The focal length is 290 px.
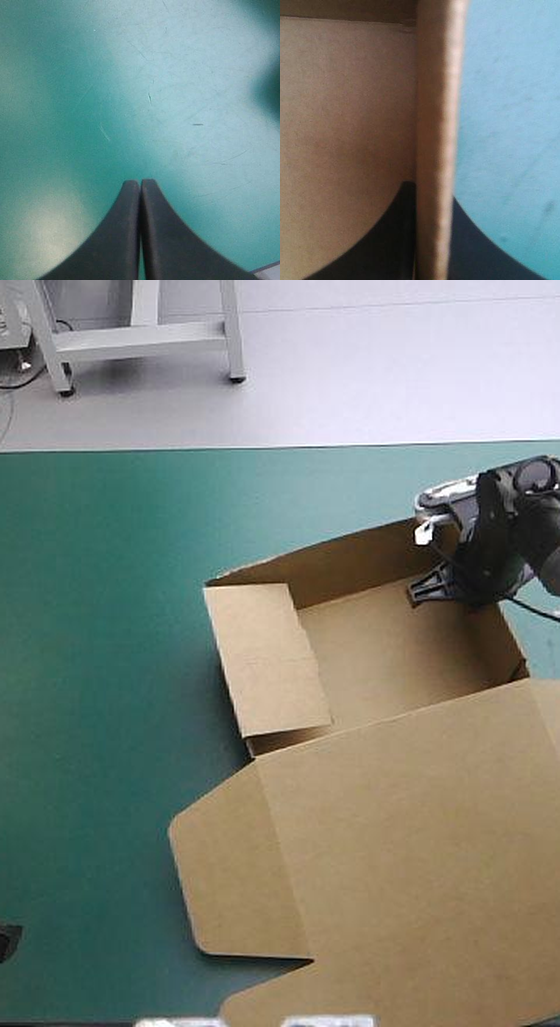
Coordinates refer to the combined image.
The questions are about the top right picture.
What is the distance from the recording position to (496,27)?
0.598ft

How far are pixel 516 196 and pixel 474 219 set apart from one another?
0.034 meters

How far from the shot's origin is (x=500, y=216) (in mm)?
210

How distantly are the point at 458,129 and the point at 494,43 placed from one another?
0.198 ft

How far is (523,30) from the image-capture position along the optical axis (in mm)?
184

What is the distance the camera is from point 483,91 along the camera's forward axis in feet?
0.625

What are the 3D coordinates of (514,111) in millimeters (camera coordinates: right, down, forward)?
(64, -20, 195)

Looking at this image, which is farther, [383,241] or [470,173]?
[470,173]

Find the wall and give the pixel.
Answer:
[436, 116]

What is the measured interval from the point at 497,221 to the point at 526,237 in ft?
0.083

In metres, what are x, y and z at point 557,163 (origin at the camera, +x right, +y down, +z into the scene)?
(0.097, 0.016, 0.205)

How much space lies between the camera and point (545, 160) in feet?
0.669

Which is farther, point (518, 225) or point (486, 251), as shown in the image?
point (518, 225)

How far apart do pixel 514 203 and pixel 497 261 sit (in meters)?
0.149

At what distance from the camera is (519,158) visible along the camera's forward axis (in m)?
0.202

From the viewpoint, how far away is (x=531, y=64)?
189 mm

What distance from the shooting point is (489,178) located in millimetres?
204
